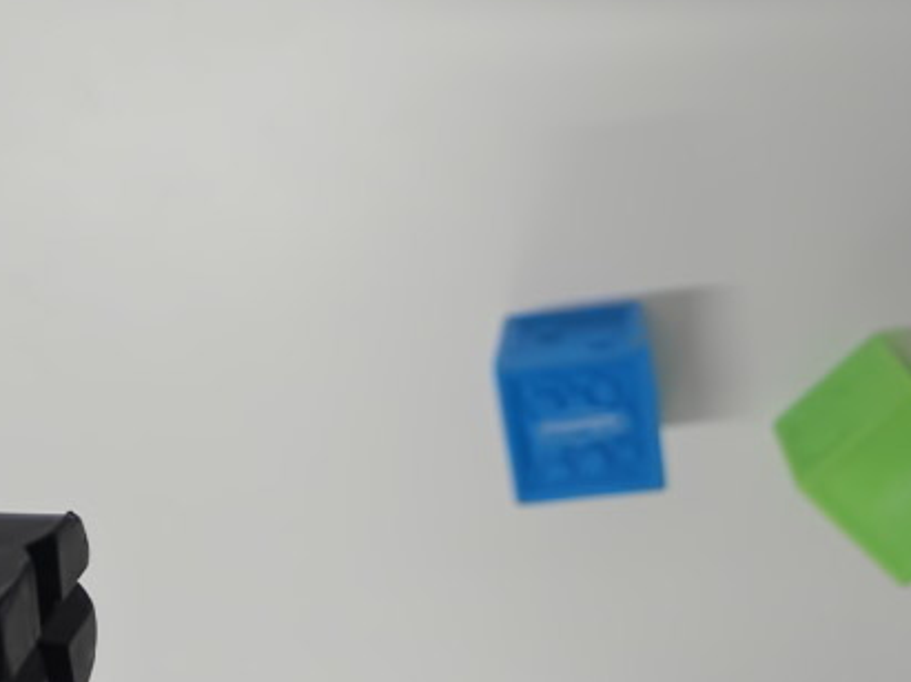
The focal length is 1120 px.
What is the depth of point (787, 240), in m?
0.417
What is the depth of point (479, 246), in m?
0.422
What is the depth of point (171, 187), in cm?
42.0
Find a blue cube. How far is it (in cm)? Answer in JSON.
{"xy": [577, 384], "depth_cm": 37.9}
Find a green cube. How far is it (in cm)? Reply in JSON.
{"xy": [883, 459], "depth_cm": 38.3}
